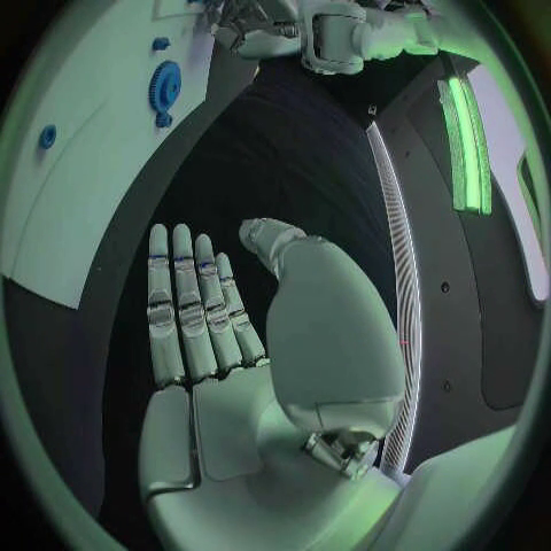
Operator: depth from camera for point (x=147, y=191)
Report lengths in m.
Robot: 0.210
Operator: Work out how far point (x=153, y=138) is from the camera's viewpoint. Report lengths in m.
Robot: 0.159
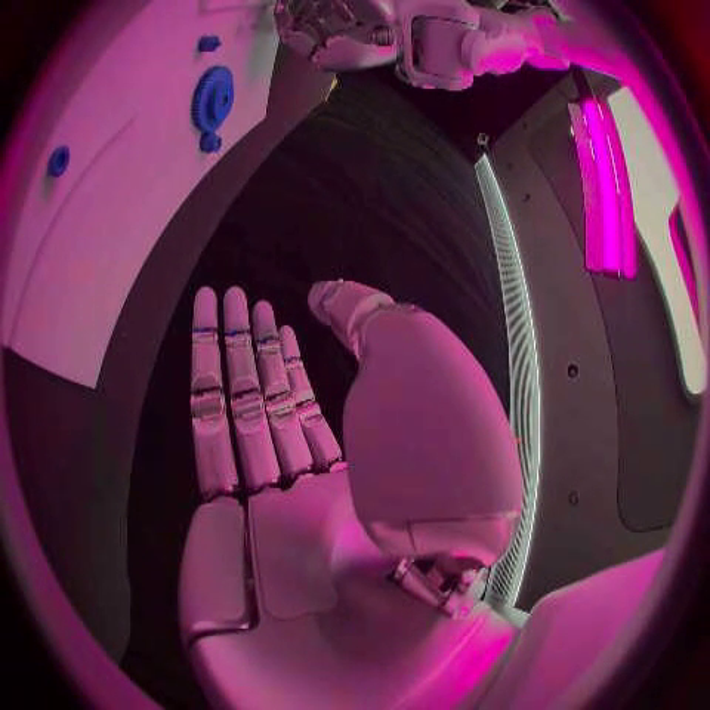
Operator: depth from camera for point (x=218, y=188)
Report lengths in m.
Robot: 0.225
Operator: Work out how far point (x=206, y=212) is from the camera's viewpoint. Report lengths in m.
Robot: 0.223
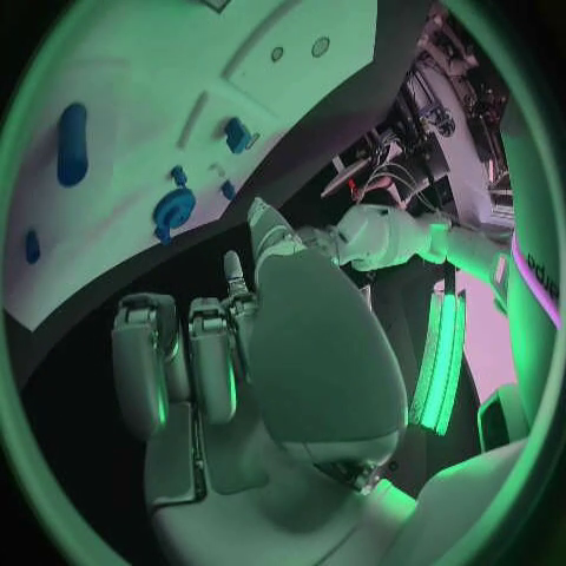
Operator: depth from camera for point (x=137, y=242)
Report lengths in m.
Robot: 0.172
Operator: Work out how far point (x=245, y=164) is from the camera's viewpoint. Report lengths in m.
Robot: 0.230
